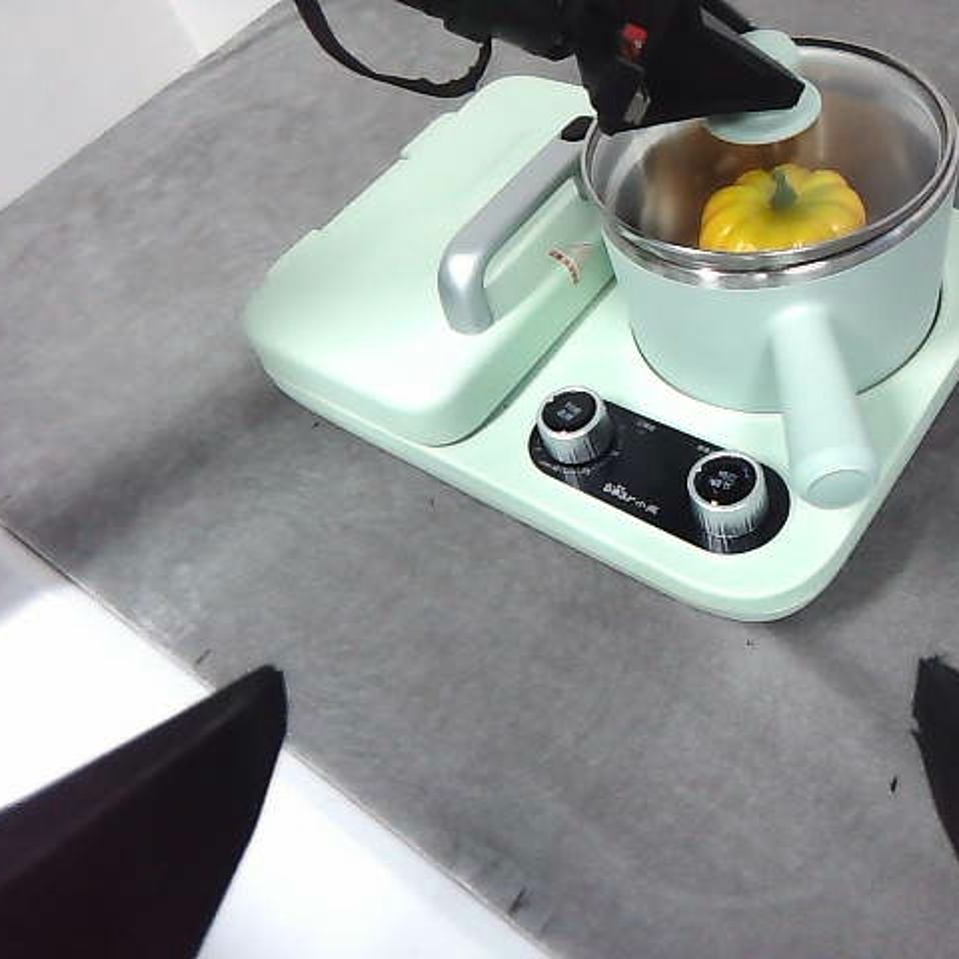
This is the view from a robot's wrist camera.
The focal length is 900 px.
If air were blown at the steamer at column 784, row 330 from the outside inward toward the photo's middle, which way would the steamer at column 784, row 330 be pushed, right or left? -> left
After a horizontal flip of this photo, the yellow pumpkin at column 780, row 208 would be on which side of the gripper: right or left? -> left
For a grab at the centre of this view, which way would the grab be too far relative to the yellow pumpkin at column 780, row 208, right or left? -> left
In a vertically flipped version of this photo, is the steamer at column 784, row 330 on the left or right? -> right
